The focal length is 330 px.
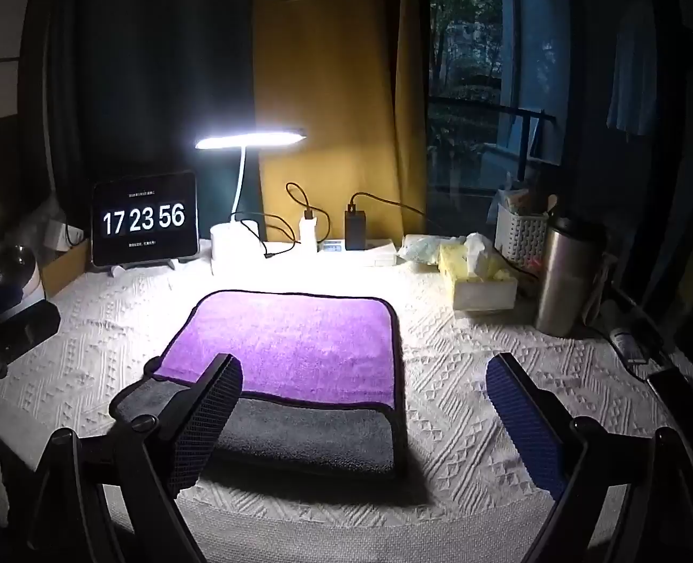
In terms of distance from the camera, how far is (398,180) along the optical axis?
59.2 cm

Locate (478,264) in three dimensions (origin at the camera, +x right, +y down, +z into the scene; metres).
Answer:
(0.179, -0.021, 0.423)

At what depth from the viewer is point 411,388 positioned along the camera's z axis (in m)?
0.350

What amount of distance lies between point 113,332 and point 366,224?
1.665 feet

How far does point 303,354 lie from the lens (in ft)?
1.304

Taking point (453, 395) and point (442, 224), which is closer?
point (453, 395)

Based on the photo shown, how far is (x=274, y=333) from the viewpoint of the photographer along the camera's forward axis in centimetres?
43.3

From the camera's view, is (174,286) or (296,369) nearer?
(296,369)

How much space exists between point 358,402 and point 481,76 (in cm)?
257.9

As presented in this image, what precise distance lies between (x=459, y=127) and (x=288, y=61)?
2488mm

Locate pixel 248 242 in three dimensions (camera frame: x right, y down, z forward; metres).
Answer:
(-0.187, -0.072, 0.608)

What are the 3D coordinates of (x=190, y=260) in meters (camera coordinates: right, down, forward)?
(-0.323, -0.040, 0.628)

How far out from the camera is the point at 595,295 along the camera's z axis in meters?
0.352

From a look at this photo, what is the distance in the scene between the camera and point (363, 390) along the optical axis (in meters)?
0.345

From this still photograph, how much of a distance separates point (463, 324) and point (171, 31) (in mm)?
777

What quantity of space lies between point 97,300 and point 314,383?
446 millimetres

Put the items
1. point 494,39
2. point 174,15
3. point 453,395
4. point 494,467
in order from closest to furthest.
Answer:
point 494,467
point 453,395
point 174,15
point 494,39

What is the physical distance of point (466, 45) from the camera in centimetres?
190.1

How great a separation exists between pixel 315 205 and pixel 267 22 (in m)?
0.377

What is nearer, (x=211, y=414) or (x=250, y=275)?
(x=211, y=414)

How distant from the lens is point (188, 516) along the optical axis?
0.205 meters

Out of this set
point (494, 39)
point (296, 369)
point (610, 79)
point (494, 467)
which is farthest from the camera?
point (494, 39)

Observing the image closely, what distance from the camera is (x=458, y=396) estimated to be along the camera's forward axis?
0.333 m
